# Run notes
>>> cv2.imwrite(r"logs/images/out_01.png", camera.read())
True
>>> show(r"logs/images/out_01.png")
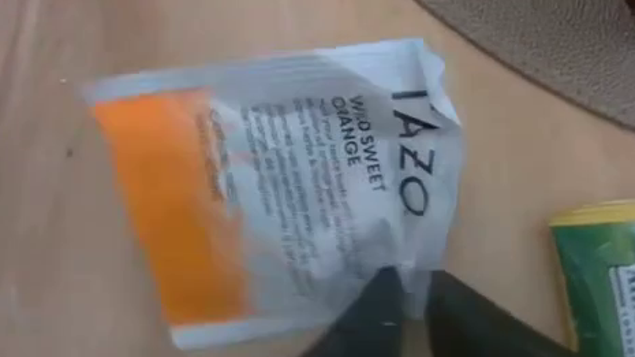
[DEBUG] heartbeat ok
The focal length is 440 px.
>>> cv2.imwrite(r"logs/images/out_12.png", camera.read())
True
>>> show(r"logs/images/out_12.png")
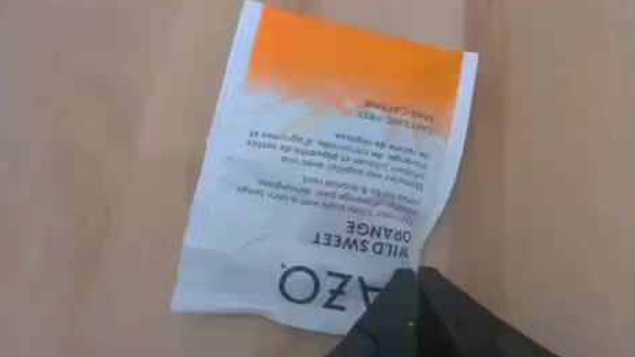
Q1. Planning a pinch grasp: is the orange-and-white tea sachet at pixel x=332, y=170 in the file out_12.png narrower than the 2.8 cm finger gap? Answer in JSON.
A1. {"estimate": false}

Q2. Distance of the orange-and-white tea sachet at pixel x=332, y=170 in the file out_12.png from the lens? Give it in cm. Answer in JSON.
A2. {"estimate_cm": 11.5}

